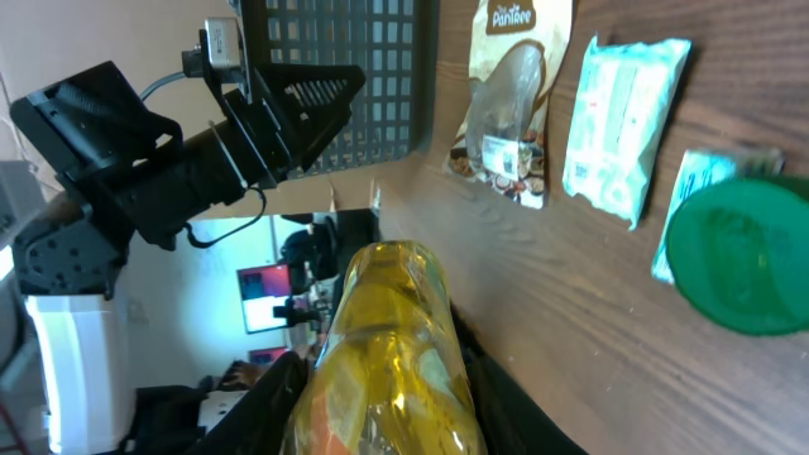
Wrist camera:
Q1. If you slide a sheet of paper down over the printed photo from its top edge, which of the green round lid or the teal packet at (630, 73) gets hidden first?
a) the green round lid
b) the teal packet
A1. b) the teal packet

Q2. If something is placed just left of the yellow bottle at (386, 398) in the picture, is it on the side of the yellow bottle at (386, 398) that faces the green round lid?
a) no
b) yes
A2. a) no

Q3. If the photo is trimmed a little at a time from the bottom, which of the green round lid or the yellow bottle at (386, 398) gets cut off first?
a) the green round lid
b) the yellow bottle
A3. b) the yellow bottle

Q4. Assuming they are the same real size, which would fill more of this camera's frame, the green round lid or the yellow bottle at (386, 398)?
a) the green round lid
b) the yellow bottle
A4. b) the yellow bottle

Q5. If a laser pointer held at the yellow bottle at (386, 398) put its dot on the teal packet at (630, 73), in which direction across the image was it shining, left or right?
a) right
b) left
A5. a) right

Q6. Would the teal packet at (630, 73) need a longer hook than the green round lid to pull it in to the camera?
a) yes
b) no
A6. a) yes

